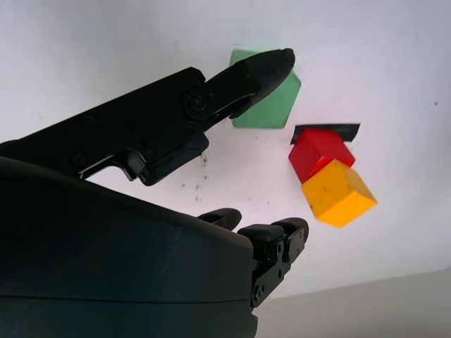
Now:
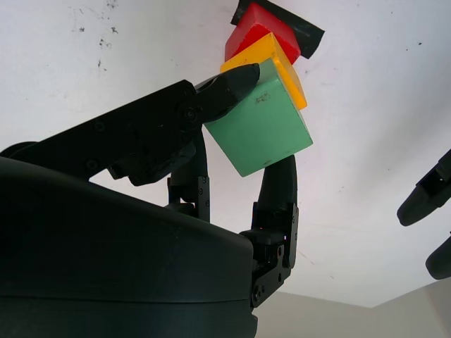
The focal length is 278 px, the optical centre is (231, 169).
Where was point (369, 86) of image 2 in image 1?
[404, 139]
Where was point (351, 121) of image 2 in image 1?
[395, 163]
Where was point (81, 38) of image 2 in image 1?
[182, 189]
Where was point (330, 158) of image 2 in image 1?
[384, 189]
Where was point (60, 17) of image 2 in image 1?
[168, 184]
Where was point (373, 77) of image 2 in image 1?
[405, 133]
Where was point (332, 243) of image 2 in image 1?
[401, 240]
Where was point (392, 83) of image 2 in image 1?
[422, 131]
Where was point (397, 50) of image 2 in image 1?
[419, 113]
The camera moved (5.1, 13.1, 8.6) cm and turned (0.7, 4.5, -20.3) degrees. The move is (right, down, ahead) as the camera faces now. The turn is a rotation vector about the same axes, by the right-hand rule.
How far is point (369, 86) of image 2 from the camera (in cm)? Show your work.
Match in image 1: (404, 139)
Lens distortion: small
With the camera's turn undone = (404, 139) rotated by (-0.7, -4.5, 20.3) degrees = (375, 199)
Disparity in y = 199 - 86 = 113 px
Pixels from centre = 199 - 169 = 30 px
Depth = (focal length * move down - pixels from centre * move ahead) / disparity = (278 * 13.1 - 30 * 8.6) / 113 = (3641.8 - 258) / 113 = 3383.8 / 113 = 29.9 cm
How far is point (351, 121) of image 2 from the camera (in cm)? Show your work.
Match in image 1: (395, 163)
Lens distortion: small
With the camera's turn undone = (395, 163) rotated by (-0.7, -4.5, 20.3) degrees = (359, 218)
Disparity in y = 218 - 121 = 97 px
Pixels from centre = 218 - 169 = 49 px
Depth = (focal length * move down - pixels from centre * move ahead) / disparity = (278 * 13.1 - 49 * 8.6) / 97 = (3641.8 - 421.4) / 97 = 3220.4 / 97 = 33.2 cm
